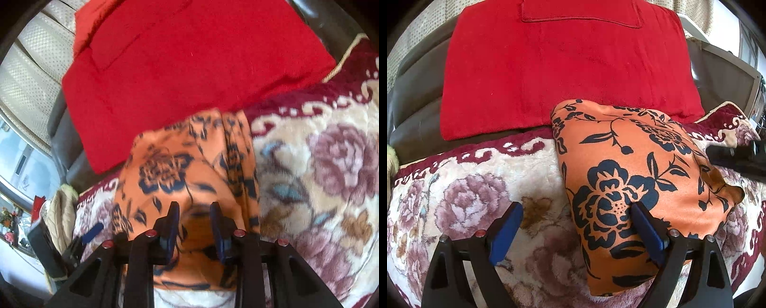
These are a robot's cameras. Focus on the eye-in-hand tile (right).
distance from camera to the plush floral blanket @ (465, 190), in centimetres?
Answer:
Roughly 15.7 centimetres.
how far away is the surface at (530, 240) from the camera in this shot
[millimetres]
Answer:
Roughly 126 millimetres.
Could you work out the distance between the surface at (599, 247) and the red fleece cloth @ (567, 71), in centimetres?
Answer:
Roughly 31.5 centimetres.
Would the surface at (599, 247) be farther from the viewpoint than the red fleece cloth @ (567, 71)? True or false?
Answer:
False.
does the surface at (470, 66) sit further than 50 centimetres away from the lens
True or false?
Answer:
False.
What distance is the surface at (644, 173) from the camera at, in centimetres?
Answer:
Roughly 11.4 centimetres.
